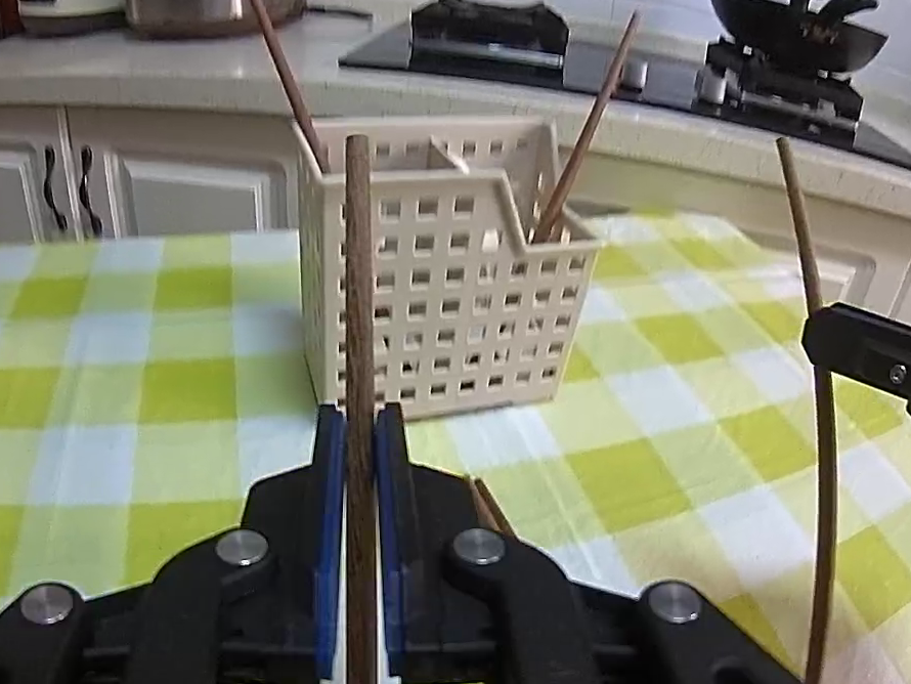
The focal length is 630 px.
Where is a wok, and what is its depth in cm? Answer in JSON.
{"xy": [804, 42], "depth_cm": 64.8}
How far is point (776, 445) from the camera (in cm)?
31.9
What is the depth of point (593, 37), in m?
1.043
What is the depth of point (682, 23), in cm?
102.0
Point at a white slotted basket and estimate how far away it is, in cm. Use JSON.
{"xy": [474, 305], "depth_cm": 31.1}
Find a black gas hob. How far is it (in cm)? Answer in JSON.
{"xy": [445, 42], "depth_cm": 80.8}
